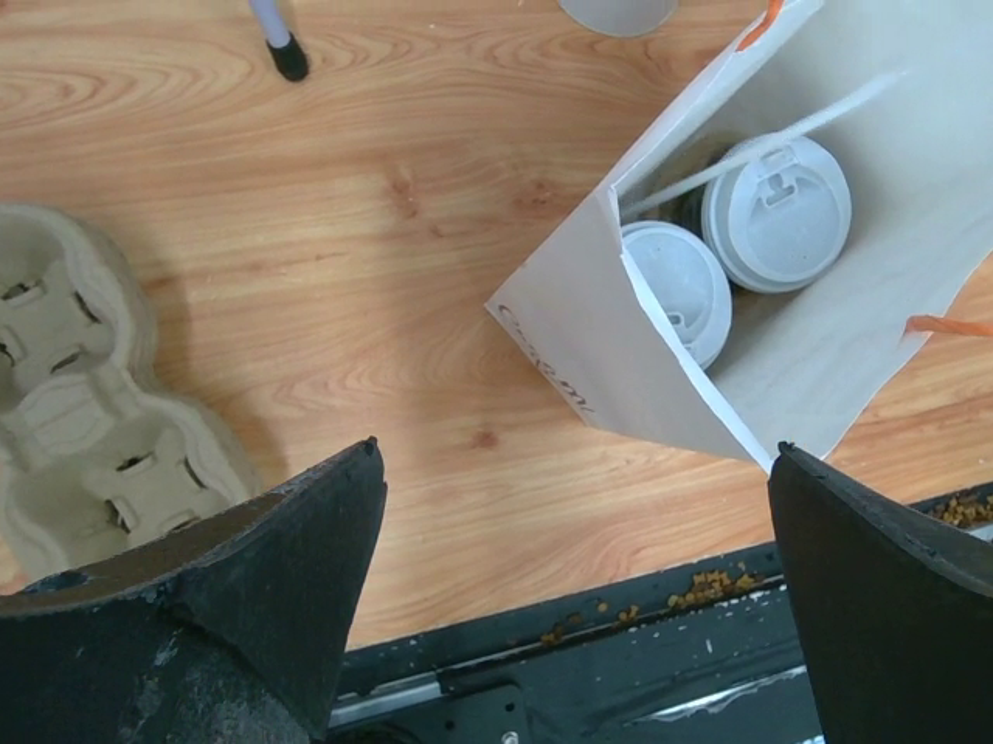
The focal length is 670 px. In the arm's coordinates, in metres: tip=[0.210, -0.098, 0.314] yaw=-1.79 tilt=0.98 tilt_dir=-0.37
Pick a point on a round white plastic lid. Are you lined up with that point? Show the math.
Round white plastic lid: pixel (678, 264)
Spot straight below the gripper: (475, 434)
Gap right in the picture ≈ 0.096 m
Gap up in the picture ≈ 0.093 m
Picture right, in the arm's axes = (cos(yaw), sin(yaw)) = (cos(-1.79), sin(-1.79)) = (-0.217, -0.976)
Picture up, in the arm's axes = (-sin(yaw), cos(yaw)) = (0.976, -0.217)
Move = gap right · picture right + gap up · picture up = 0.096 · (-0.217, -0.976) + 0.093 · (0.976, -0.217) = (0.070, -0.114) m
Goal = tip + move = (0.210, -0.098) + (0.070, -0.114) = (0.280, -0.212) m
Distance to move = √(0.070² + (-0.114)²) = 0.134 m
Lined up (within 0.02 m)? 0.134 ≥ 0.02, so no
